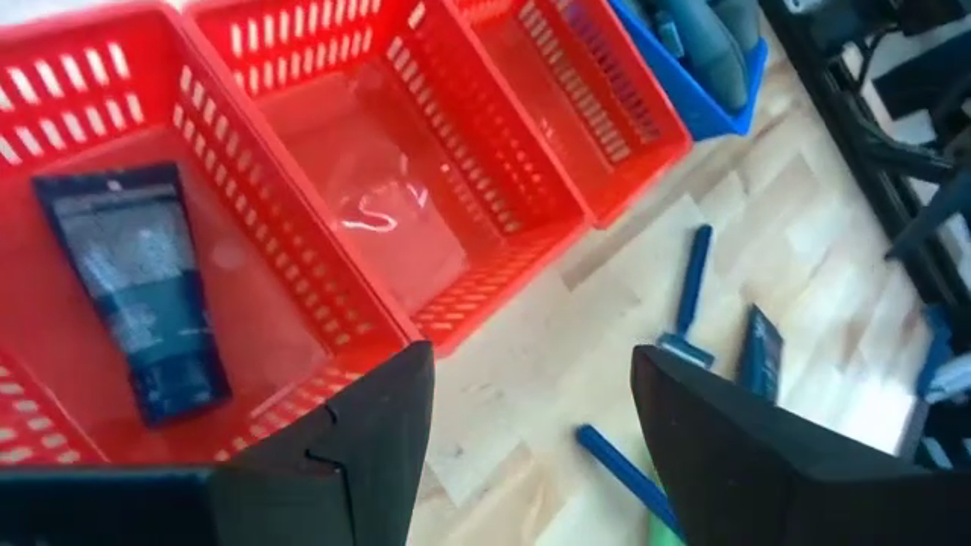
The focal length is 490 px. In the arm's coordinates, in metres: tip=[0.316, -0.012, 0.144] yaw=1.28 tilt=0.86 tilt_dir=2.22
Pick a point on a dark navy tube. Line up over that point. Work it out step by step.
Dark navy tube: pixel (113, 211)
Spot straight below the gripper: (330, 401)
Gap right in the picture: about -0.096 m
Gap up in the picture: about 0.068 m
Picture right, in the arm's axes = (cos(yaw), sin(yaw)) = (cos(1.28), sin(1.28)) = (0.287, 0.958)
Picture up, in the arm's axes = (-sin(yaw), cos(yaw)) = (-0.958, 0.287)
Move = gap right * picture right + gap up * picture up = -0.096 * (0.287, 0.958) + 0.068 * (-0.958, 0.287) = (-0.093, -0.072) m
New position = tip + move = (0.316, -0.012) + (-0.093, -0.072) = (0.223, -0.084) m
Distance to move = sqrt((-0.093)^2 + (-0.072)^2) = 0.118 m
Lined up already (within 0.02 m)? 0.118 >= 0.02, so no
